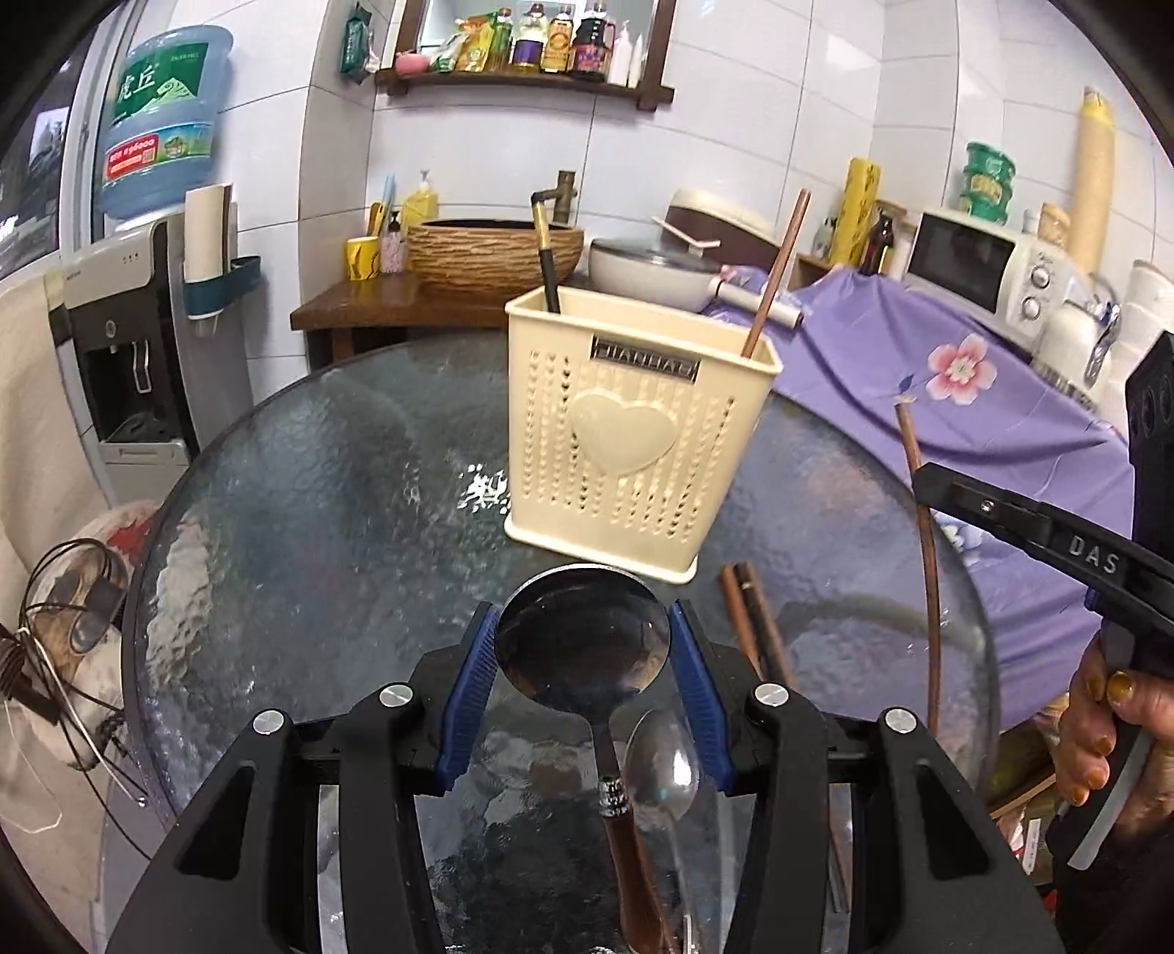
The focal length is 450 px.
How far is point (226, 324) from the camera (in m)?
0.658
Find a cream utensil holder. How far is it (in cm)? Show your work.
Location: (633, 402)
Edge pixels: (509, 402), (738, 463)
Size in the image = √((738 - 509)² + (463 - 402)²) = 237 px
Actual size ≈ 12.9 cm
Distance from the camera = focal length × actual size / size in the image = 450 × 12.9 / 237 = 24.5 cm
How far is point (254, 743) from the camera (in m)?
0.055
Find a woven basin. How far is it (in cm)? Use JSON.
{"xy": [454, 253], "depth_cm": 72.6}
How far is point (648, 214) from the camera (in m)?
1.076
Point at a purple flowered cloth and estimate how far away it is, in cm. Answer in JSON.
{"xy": [870, 343], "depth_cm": 81.7}
